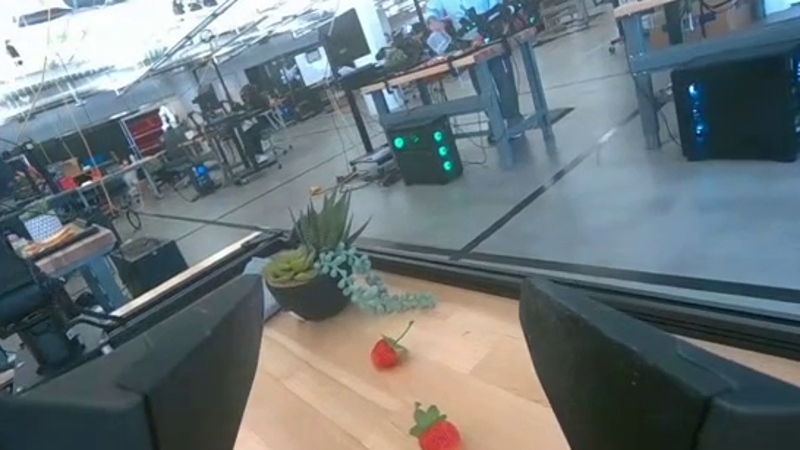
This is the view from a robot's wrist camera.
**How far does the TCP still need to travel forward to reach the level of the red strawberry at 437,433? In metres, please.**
Roughly 0.151 metres.

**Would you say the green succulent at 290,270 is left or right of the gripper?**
Left.

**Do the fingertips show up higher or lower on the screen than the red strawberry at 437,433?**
Higher.

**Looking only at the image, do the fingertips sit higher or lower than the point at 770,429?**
Higher.

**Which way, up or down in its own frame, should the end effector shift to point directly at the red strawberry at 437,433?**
Down.

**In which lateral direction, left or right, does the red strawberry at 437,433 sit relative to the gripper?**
Right.

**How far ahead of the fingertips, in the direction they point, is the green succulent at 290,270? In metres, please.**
Roughly 0.384 metres.

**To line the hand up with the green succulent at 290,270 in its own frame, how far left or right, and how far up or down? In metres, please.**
0.084 metres to the left / 0.176 metres down.

